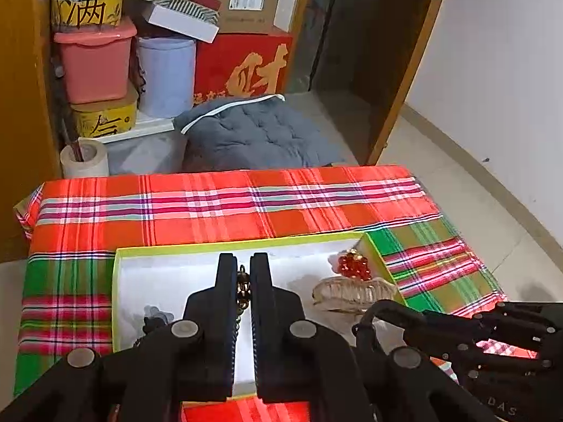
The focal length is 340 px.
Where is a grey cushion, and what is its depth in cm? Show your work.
Pixel: (265, 134)
Edge pixels: (186, 135), (319, 131)
Size in the image = sqrt((319 - 186)^2 + (135 - 131)^2) = 133 px
Actual size ≈ 40.1 cm
Distance from the camera = focal length * actual size / size in the image = 340 * 40.1 / 133 = 102.5 cm
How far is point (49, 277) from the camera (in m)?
0.292
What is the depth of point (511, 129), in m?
1.375
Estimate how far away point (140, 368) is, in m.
0.061
